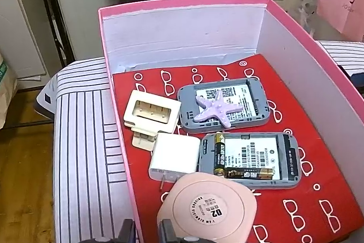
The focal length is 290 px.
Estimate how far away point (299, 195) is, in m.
0.237
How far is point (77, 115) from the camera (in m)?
0.337
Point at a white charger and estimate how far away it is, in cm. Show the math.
Position in the image: (173, 158)
Endpoints: (171, 182), (177, 134)
Size in pixels = sqrt((177 - 171)^2 + (182 - 134)^2) = 48 px
True size ≈ 4.6 cm
Distance = focal length * true size / size in pixels = 290 * 4.6 / 48 = 27.8 cm
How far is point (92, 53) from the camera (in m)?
1.125
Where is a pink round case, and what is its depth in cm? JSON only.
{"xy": [206, 211], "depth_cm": 21.7}
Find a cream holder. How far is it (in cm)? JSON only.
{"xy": [152, 111], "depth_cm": 29.0}
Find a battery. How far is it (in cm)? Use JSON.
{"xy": [243, 174], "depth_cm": 25.2}
